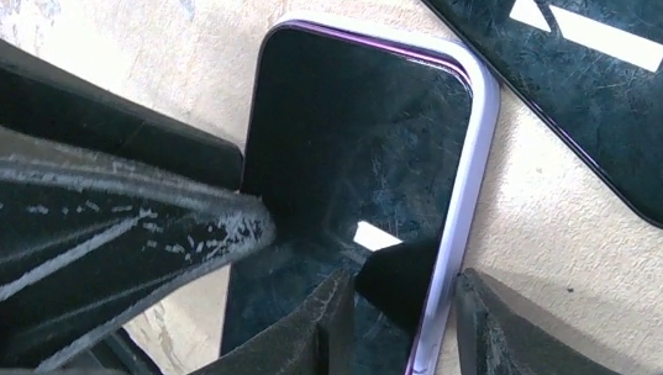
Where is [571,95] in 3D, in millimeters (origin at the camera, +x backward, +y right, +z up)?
(-113, 53, 20)

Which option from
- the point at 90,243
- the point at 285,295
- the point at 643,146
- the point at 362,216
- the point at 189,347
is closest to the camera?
the point at 643,146

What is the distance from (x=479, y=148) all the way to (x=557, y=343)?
5.6cm

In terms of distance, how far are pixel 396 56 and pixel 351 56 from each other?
0.01m

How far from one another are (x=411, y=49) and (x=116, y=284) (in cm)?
9.4

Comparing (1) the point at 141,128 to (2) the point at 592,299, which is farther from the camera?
(1) the point at 141,128

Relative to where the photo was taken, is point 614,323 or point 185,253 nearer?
point 614,323

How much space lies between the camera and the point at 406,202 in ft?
0.47

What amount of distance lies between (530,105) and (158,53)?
160 millimetres

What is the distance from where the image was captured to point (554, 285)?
0.424 feet

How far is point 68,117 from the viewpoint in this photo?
0.15m

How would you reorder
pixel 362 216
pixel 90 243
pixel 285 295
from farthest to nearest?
pixel 285 295, pixel 362 216, pixel 90 243

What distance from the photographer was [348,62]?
0.15m

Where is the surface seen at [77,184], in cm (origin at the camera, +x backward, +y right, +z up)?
(-12.0, -5.2, 0.0)

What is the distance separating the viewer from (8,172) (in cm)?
11.2

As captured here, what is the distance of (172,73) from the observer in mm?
224

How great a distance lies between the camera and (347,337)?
12.9 cm

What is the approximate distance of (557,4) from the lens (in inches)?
4.45

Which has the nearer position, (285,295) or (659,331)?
(659,331)

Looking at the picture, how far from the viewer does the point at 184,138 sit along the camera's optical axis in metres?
0.17

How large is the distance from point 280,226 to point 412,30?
0.236 feet

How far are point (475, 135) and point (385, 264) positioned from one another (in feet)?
0.15

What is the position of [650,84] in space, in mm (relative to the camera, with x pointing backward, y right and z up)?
(-102, 64, 21)
